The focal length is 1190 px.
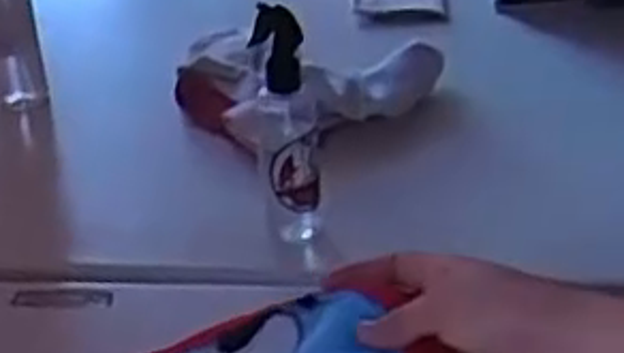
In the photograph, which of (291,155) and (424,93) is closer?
(291,155)

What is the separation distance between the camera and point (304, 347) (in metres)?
0.634

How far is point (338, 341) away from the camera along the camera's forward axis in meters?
0.625

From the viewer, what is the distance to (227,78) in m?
1.123

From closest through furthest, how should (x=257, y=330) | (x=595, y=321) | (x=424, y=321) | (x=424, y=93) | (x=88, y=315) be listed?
(x=595, y=321) → (x=424, y=321) → (x=257, y=330) → (x=88, y=315) → (x=424, y=93)

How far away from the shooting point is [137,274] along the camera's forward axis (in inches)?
36.48

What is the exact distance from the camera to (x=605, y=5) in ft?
4.048

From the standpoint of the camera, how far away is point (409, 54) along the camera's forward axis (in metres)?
1.074

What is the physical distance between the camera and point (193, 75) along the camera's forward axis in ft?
3.661

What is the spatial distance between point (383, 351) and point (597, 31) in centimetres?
73.8

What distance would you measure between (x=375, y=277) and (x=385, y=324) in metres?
0.040

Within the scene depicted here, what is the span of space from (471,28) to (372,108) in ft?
0.689

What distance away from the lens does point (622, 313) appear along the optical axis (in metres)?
0.539

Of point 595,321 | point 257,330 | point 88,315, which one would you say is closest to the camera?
point 595,321

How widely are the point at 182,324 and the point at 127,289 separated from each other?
1.96 inches

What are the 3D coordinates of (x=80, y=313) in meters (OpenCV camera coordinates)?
(-0.173, 0.102, 0.897)

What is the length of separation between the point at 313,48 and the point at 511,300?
70.5 cm

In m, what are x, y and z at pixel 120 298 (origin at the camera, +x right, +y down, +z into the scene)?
(-0.144, 0.091, 0.901)

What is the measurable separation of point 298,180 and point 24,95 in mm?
361

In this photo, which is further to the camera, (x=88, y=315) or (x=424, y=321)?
(x=88, y=315)

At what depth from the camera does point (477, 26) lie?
1206 mm

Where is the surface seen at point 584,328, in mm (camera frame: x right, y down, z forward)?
(124, 69, 543)

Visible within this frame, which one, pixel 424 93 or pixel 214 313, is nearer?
pixel 214 313
